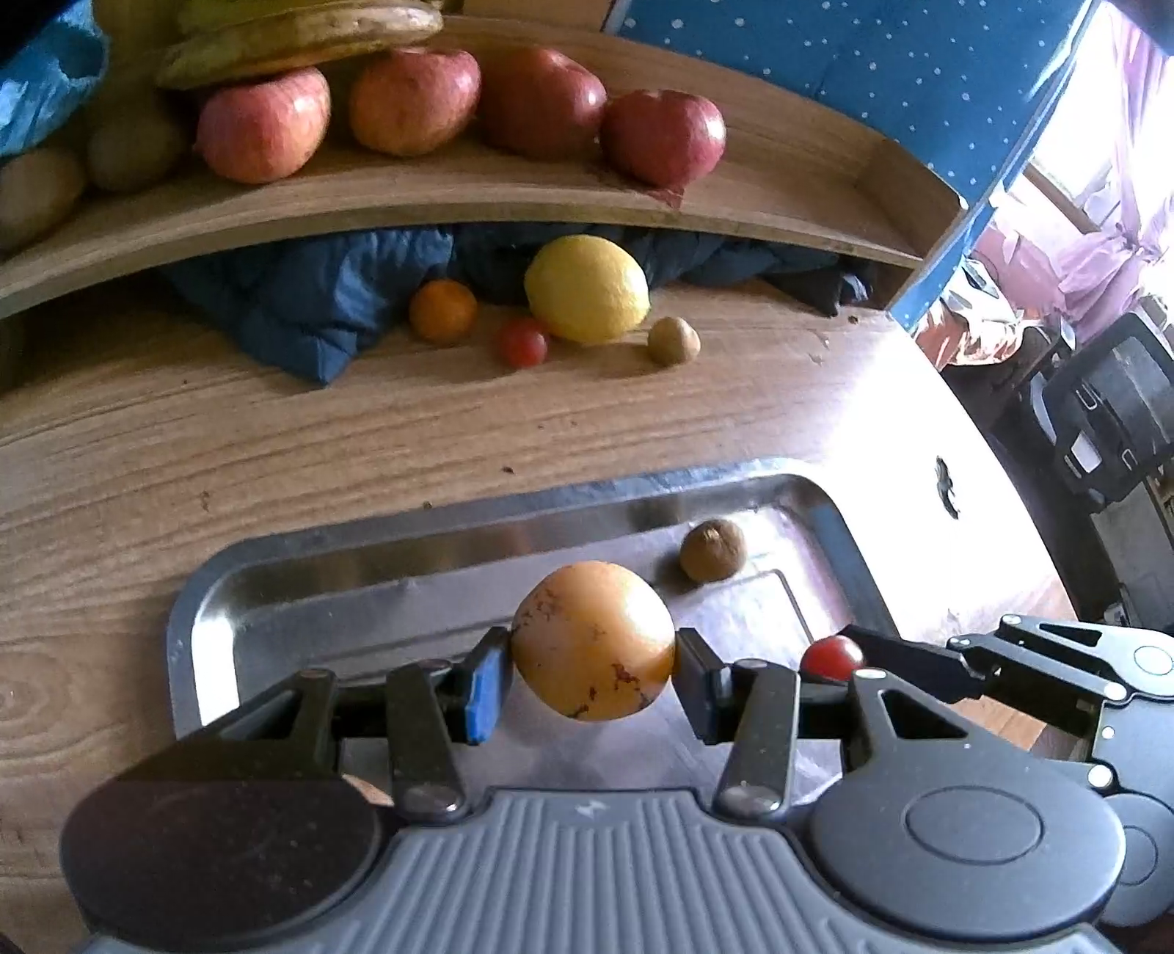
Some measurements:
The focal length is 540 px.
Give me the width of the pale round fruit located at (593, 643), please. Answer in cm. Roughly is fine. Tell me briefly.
4 centimeters wide.
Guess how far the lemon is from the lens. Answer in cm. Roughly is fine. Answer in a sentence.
It's about 24 centimeters away.
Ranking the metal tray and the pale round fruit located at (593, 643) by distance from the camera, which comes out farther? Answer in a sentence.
It would be the metal tray.
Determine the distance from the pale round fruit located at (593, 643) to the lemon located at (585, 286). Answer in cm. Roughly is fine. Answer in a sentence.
My estimate is 18 centimeters.
